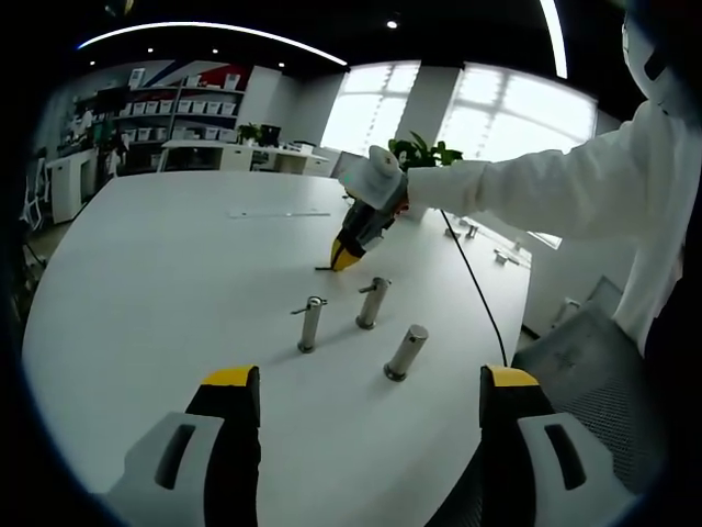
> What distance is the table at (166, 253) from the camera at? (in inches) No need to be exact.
I'd say 10 in.
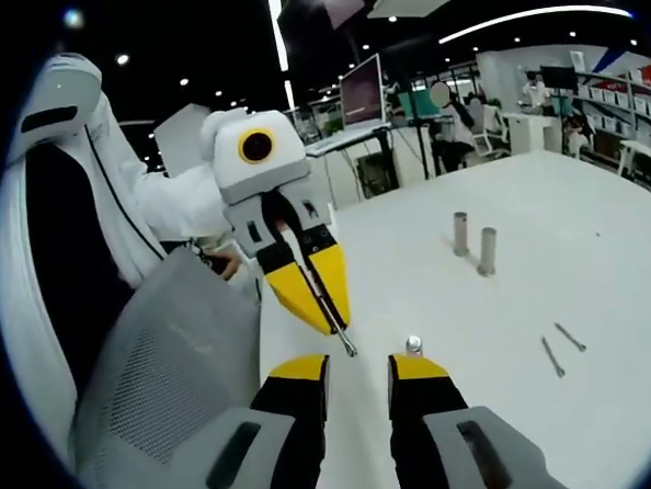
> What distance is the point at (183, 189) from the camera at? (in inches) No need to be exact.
I'd say 11 in.
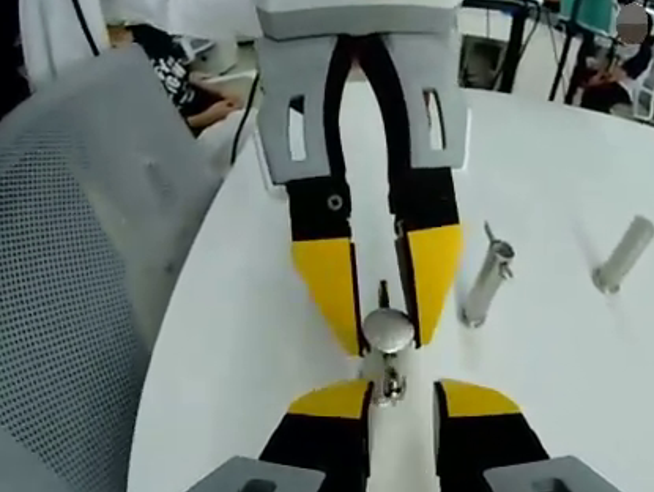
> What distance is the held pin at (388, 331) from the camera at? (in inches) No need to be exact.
I'd say 5 in.
